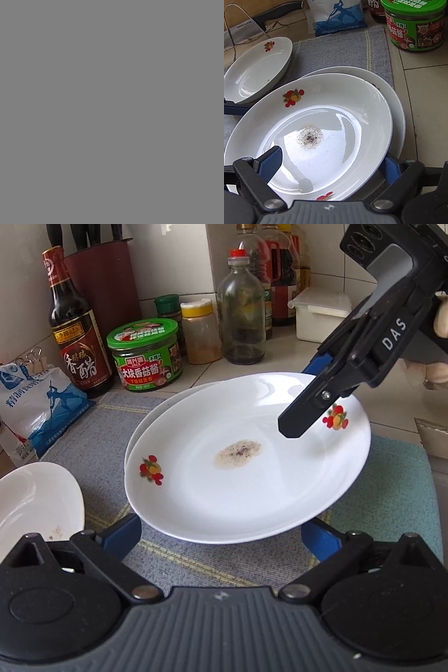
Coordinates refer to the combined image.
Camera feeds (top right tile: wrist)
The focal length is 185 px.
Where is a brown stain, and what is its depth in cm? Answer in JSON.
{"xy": [310, 131], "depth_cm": 19.3}
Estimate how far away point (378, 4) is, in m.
0.29
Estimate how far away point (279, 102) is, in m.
0.22
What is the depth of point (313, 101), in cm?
21.2
